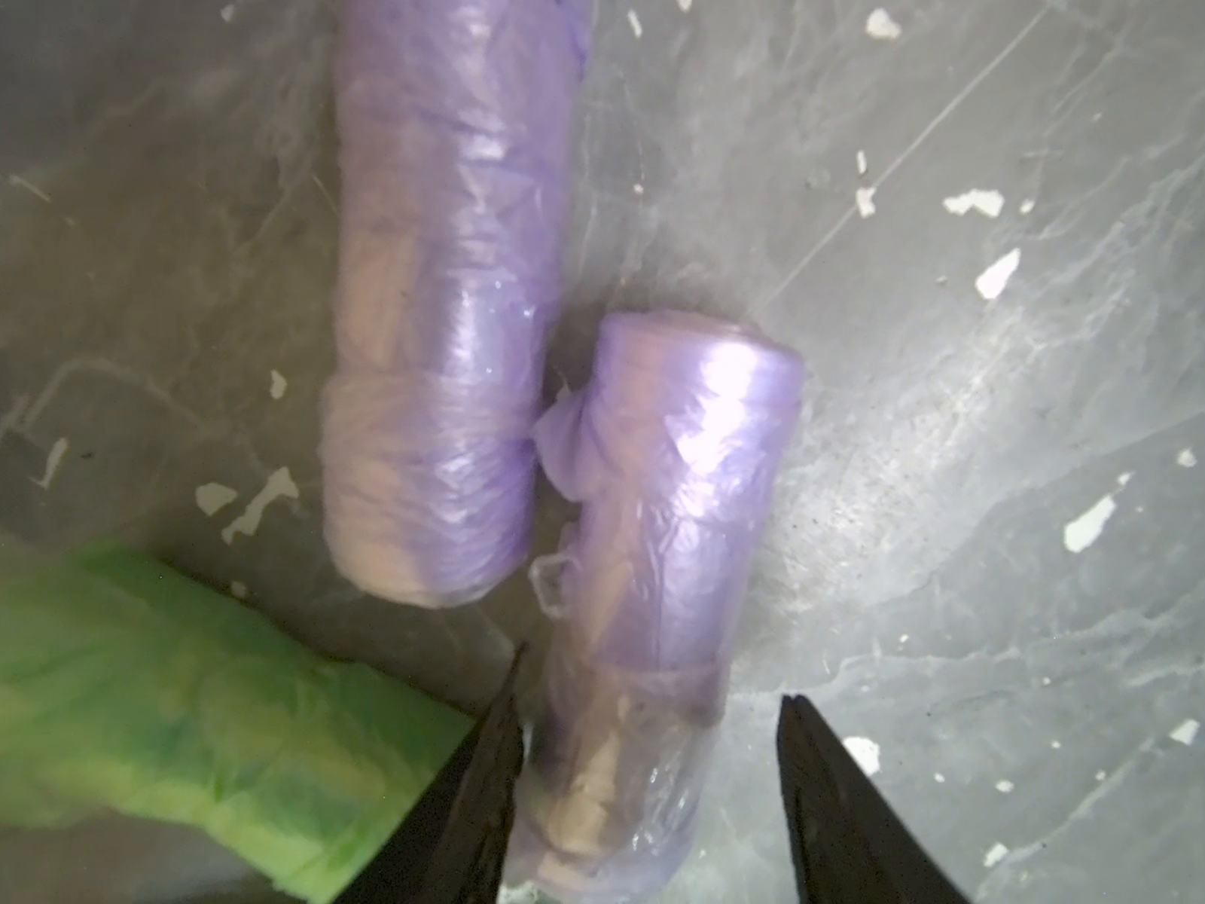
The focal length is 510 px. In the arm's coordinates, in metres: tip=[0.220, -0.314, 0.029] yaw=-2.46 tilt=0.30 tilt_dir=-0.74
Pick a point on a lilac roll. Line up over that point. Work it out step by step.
Lilac roll: at (454, 73)
Spot straight below the gripper: (642, 723)
Gap right in the picture ≈ -0.025 m
Gap up in the picture ≈ 0.100 m
Picture right, in the arm's axes = (cos(yaw), sin(yaw)) = (cos(-2.46), sin(-2.46)) = (-0.777, -0.630)
Picture up, in the arm's axes = (-sin(yaw), cos(yaw)) = (0.630, -0.777)
Move = gap right · picture right + gap up · picture up = -0.025 · (-0.777, -0.630) + 0.100 · (0.630, -0.777) = (0.082, -0.062) m
Goal = tip + move = (0.220, -0.314) + (0.082, -0.062) = (0.302, -0.376) m
Length of the move = √(0.082² + (-0.062)²) = 0.103 m
Lined up to begin with (within 0.02 m)? 0.103 ≥ 0.02, so no
